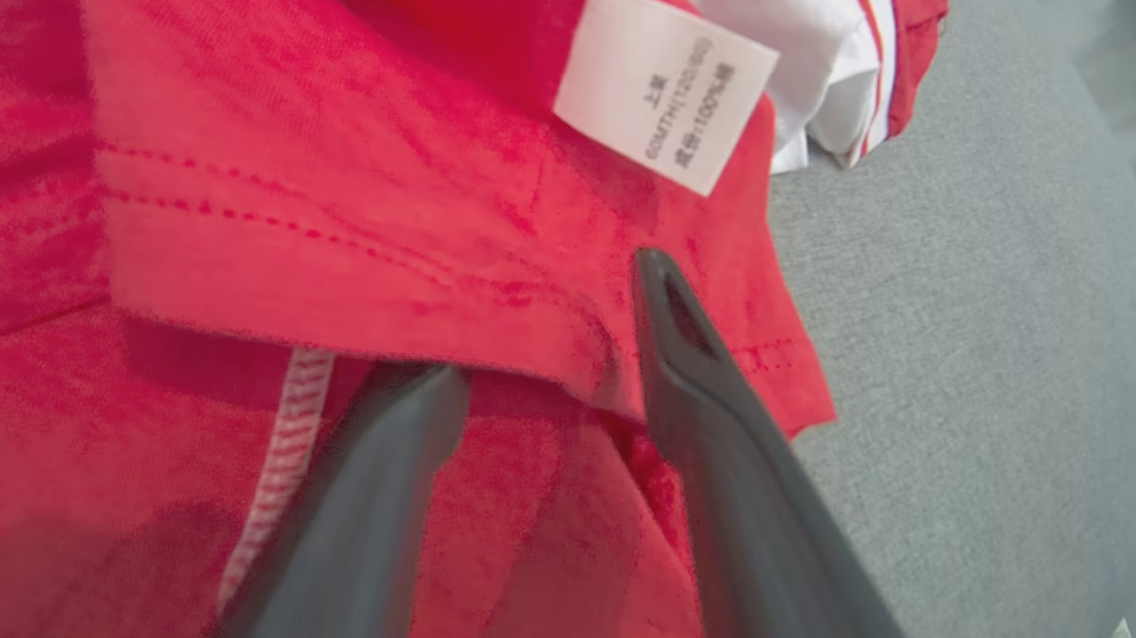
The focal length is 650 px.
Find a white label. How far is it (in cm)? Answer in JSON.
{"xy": [663, 83], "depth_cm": 10.4}
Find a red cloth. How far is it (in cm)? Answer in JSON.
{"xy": [131, 29], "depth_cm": 8.1}
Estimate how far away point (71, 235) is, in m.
0.086
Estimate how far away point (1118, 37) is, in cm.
215.3
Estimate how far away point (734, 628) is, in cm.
6.1
